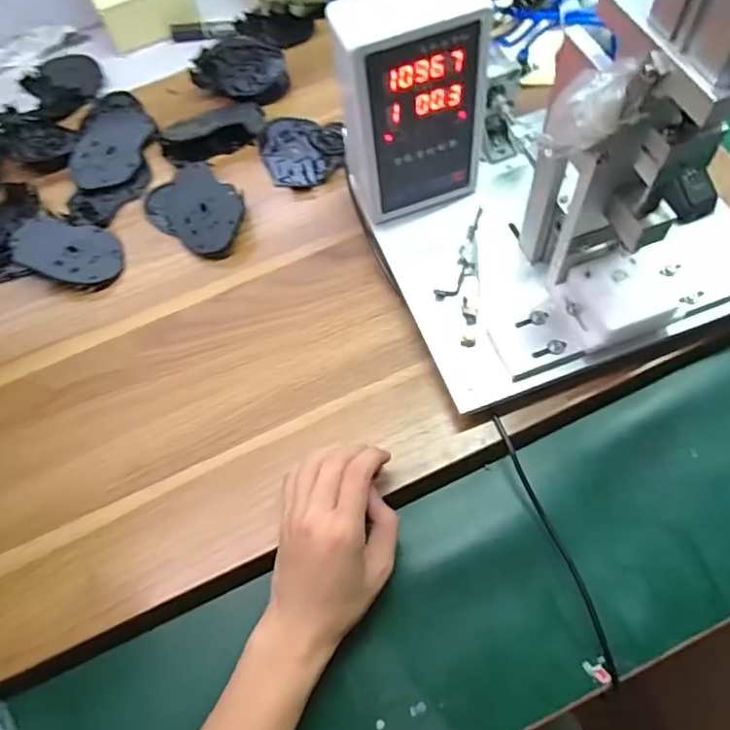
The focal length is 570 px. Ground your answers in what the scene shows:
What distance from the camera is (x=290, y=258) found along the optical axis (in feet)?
1.84

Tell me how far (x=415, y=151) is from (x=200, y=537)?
0.36 meters

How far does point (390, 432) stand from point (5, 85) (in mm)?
732

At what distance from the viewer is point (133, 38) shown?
759mm

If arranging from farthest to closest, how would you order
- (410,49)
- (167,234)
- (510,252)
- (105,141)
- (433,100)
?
1. (105,141)
2. (167,234)
3. (510,252)
4. (433,100)
5. (410,49)

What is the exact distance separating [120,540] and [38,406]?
0.509 feet

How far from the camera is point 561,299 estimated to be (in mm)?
462

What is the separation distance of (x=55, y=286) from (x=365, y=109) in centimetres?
36.4

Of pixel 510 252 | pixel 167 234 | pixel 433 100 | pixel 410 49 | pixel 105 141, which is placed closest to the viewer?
pixel 410 49

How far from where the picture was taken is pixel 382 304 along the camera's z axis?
0.53 meters

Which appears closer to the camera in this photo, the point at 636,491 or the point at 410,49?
the point at 410,49

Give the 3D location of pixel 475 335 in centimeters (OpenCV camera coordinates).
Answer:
(9.2, -2.4, 47.0)

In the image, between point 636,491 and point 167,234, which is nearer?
point 636,491

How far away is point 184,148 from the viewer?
0.63 meters

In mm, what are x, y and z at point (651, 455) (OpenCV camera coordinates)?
(240, 76, 475)

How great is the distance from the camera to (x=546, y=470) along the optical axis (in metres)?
0.47

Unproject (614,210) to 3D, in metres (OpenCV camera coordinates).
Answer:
(0.173, -0.107, 0.391)

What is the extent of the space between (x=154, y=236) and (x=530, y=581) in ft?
1.57

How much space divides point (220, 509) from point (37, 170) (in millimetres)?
481

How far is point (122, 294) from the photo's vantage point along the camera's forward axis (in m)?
0.56

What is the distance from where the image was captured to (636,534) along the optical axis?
44.3 centimetres

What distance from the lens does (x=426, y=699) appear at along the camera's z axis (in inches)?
16.14

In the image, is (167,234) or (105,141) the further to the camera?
(105,141)
